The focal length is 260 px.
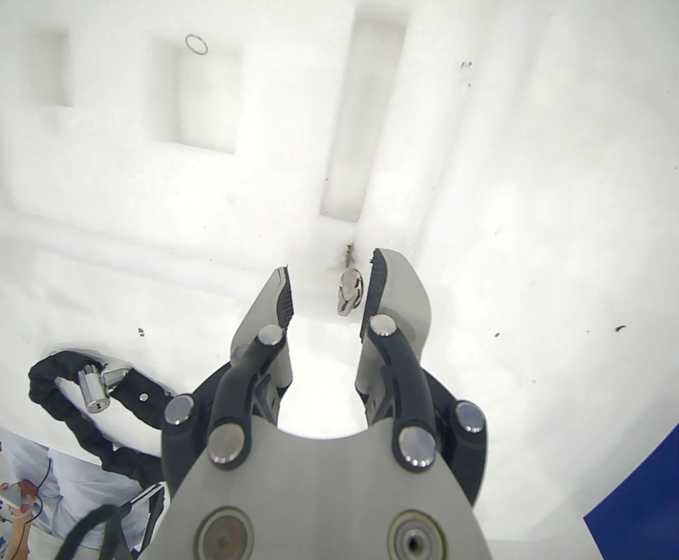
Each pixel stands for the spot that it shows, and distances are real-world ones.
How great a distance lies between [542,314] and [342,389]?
173 millimetres

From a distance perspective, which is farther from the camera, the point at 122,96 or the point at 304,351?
the point at 304,351

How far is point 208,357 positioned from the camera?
231mm

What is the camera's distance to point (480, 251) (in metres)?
0.168

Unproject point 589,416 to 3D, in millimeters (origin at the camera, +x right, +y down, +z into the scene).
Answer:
(237, 139, 210)

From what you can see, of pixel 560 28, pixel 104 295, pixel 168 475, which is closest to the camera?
pixel 168 475

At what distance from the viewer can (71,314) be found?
0.757ft

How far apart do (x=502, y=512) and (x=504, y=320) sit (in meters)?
0.290

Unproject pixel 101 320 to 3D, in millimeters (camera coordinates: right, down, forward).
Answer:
(-221, 51, 229)

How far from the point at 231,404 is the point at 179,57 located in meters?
0.164

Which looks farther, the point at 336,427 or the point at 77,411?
the point at 77,411

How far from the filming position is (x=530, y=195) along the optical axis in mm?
151

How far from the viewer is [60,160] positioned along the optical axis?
14.6 cm

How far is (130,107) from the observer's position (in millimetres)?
131

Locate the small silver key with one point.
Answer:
[348, 297]

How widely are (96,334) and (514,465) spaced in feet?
1.467

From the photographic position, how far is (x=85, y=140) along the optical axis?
139 millimetres

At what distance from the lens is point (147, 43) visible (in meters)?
0.121
